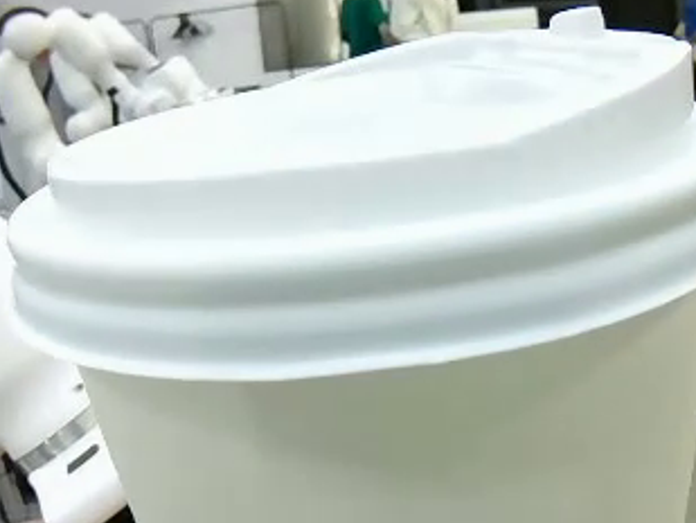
Of the spot at pixel <271, 25> and the spot at pixel <86, 510>, which lies nearer to the camera?
A: the spot at pixel <271, 25>
B: the spot at pixel <86, 510>
B
In this image, which is closer: the spot at pixel <305, 497> or the spot at pixel <156, 25>?
A: the spot at pixel <305, 497>
B: the spot at pixel <156, 25>
A
So how far away from us is the spot at pixel <55, 30> in this picture?
A: 192 cm
B: 127 cm
A
What's the distance from my viewpoint to the spot at pixel <359, 488>?
A: 7 cm
B: 4 cm
C: 3 cm
A
